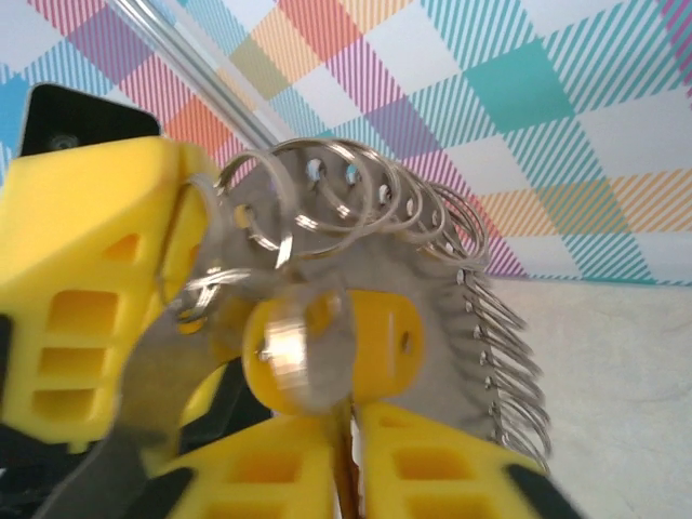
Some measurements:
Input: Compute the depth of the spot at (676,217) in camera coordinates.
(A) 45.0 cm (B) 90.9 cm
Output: A
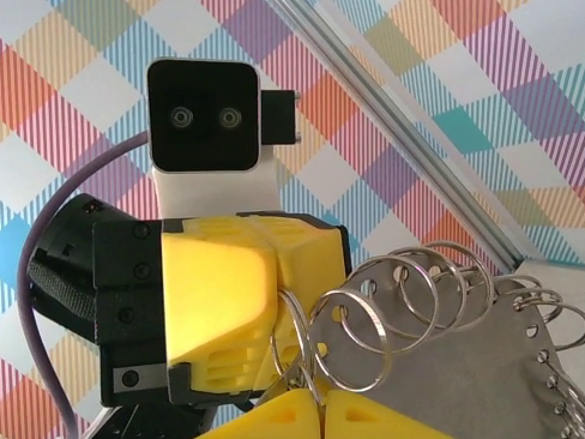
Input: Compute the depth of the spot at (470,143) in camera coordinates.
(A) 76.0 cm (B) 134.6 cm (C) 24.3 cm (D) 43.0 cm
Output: A
